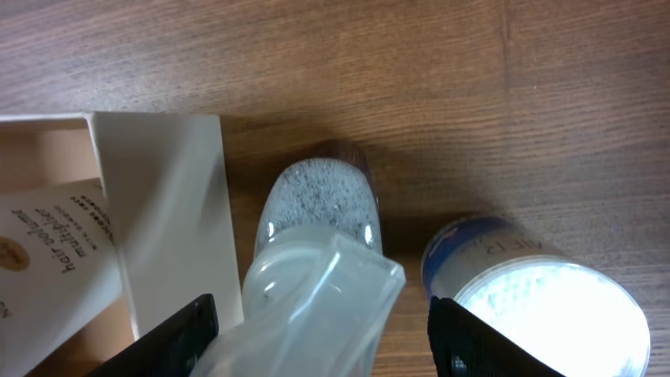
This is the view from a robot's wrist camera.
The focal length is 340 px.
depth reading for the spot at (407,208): 21.7cm
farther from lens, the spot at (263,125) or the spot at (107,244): the spot at (263,125)
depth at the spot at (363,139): 21.2cm
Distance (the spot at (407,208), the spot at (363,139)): 5.2cm
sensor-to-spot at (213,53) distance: 21.2cm
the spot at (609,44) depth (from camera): 18.7cm
